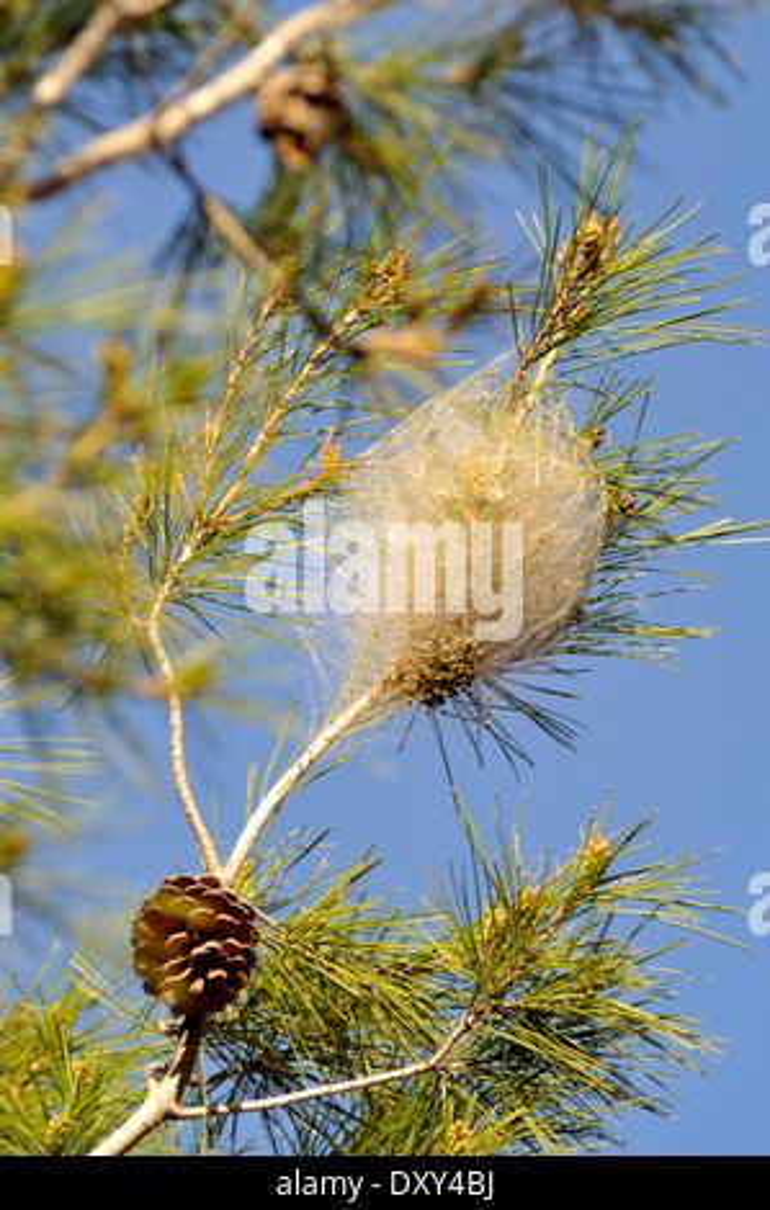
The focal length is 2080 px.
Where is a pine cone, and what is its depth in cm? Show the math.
Pixel: (194, 943)
Endpoints: (191, 876), (197, 1013)
Size in the image = √((197 - 191)² + (1013 - 876)²) = 137 px
Real size ≈ 6.4 cm
Distance from the camera = focal length · real size / size in the image = 2080 · 6.4 / 137 = 97.2 cm
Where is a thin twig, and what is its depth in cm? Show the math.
Pixel: (338, 1085)
Endpoints: (171, 1116), (475, 1025)
Size in the image = √((475 - 171)² + (1116 - 1025)²) = 317 px
Real size ≈ 15.3 cm
Distance from the camera = focal length · real size / size in the image = 2080 · 15.3 / 317 = 100.4 cm
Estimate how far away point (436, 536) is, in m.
1.088
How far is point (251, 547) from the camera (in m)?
1.092
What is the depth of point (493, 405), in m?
1.128
